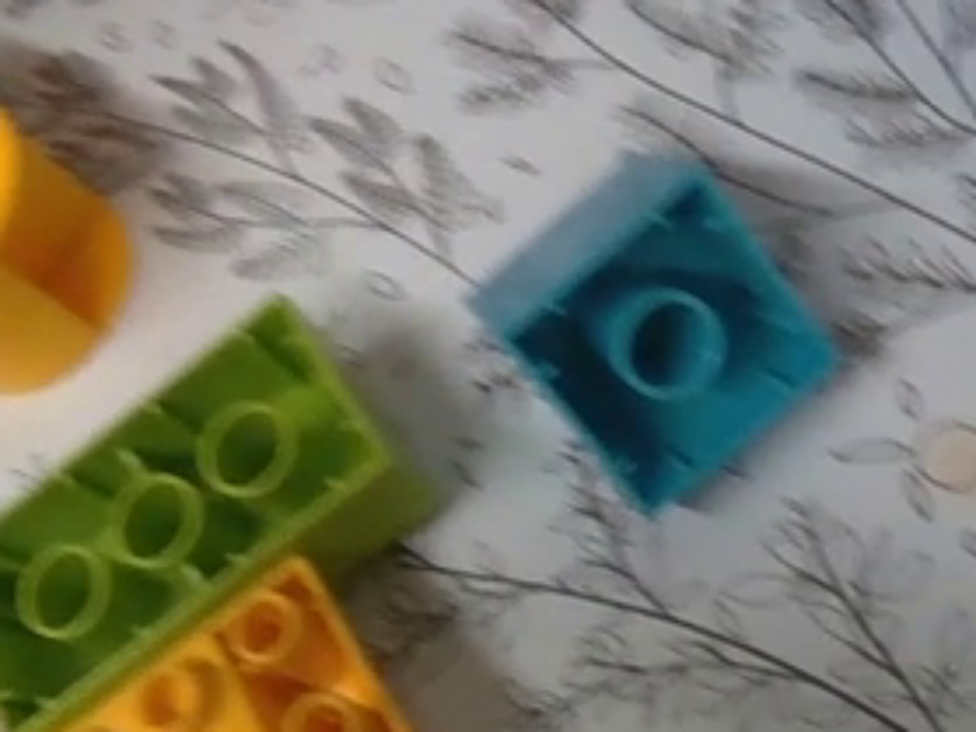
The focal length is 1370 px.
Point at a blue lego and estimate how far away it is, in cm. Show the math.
Location: (659, 323)
Edge pixels: (565, 211), (754, 436)
Size in pixels = √((754 − 565)² + (436 − 211)²) = 294 px
Physical size ≈ 3.8 cm
Distance from the camera = focal length × physical size ÷ size in pixels = 1370 × 3.8 ÷ 294 = 17.7 cm
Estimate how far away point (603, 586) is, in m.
0.182
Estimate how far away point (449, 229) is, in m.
0.207
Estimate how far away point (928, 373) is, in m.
0.176
